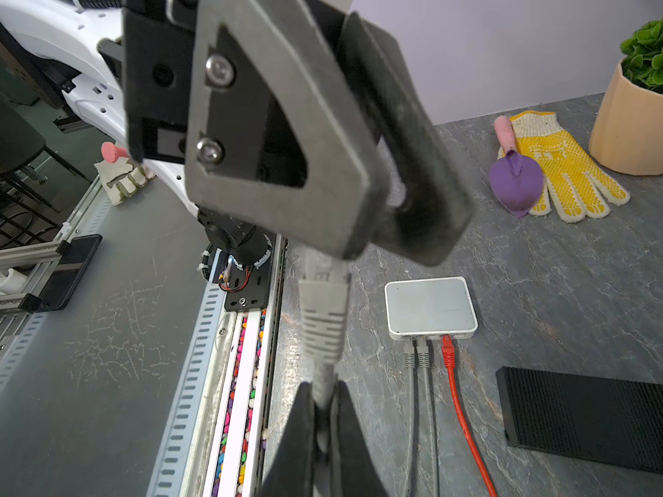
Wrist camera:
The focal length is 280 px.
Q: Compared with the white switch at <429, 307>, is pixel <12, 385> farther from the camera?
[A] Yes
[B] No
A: A
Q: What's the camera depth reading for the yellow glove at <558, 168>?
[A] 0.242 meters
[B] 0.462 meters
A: B
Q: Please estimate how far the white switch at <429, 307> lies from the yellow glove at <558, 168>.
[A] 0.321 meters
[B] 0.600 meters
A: A
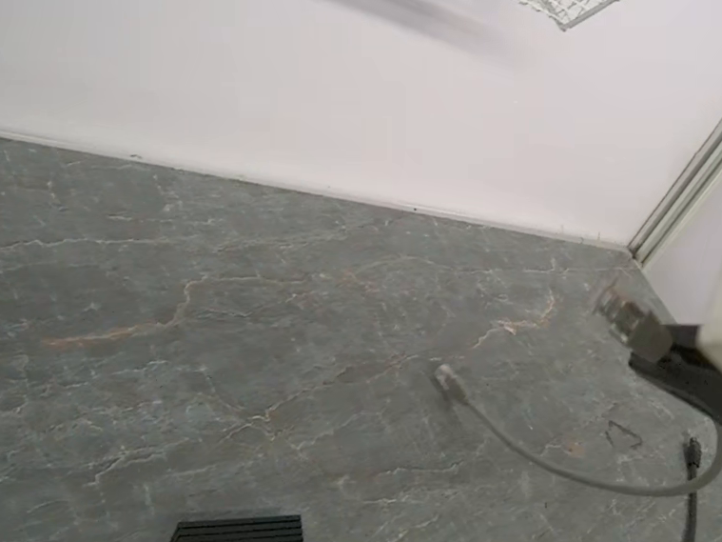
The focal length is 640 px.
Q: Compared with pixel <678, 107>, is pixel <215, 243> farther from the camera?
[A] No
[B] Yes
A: A
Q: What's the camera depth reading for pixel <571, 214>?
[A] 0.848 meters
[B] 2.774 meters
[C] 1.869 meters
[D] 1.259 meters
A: A
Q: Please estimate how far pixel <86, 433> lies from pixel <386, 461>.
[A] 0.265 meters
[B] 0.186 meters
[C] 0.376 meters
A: B
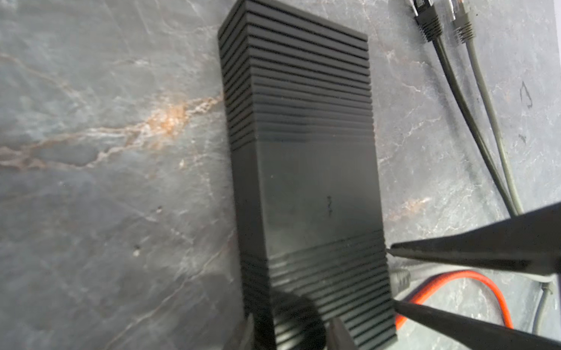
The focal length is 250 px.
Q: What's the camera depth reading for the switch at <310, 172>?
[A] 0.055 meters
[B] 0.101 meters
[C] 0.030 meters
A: B
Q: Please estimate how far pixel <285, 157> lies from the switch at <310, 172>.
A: 0.012 meters
